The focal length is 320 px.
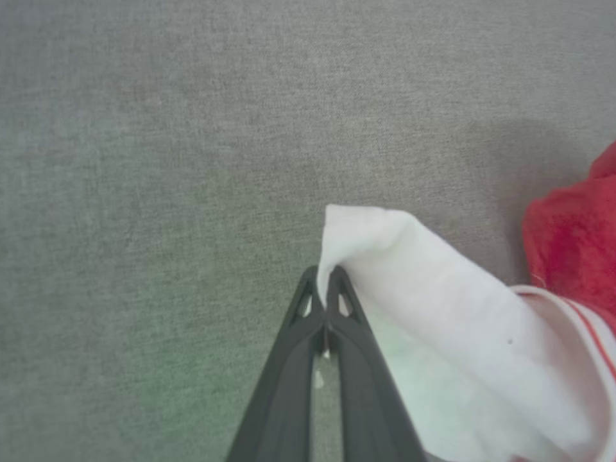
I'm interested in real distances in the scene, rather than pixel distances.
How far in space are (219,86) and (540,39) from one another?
185 millimetres

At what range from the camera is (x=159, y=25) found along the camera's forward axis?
135mm

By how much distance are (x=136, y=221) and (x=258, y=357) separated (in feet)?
0.237

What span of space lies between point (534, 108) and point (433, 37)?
0.068 metres

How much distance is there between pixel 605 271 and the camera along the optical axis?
0.118 metres

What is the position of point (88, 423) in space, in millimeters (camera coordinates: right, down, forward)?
(-82, 72, 122)

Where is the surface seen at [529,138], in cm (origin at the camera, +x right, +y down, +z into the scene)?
(11.8, -5.0, 15.8)

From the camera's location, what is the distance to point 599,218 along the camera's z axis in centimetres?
11.6

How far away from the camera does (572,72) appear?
0.168 metres

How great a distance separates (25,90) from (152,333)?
0.108 m

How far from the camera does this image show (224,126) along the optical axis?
13.5cm

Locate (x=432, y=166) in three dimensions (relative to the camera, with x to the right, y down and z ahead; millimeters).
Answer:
(60, -31, 148)

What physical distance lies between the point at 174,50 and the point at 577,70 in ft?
0.726

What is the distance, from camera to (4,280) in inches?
4.72

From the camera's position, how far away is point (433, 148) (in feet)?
0.488

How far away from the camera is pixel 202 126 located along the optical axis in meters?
0.133

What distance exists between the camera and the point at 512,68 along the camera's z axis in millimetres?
162

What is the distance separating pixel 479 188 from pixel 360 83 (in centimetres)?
7.8
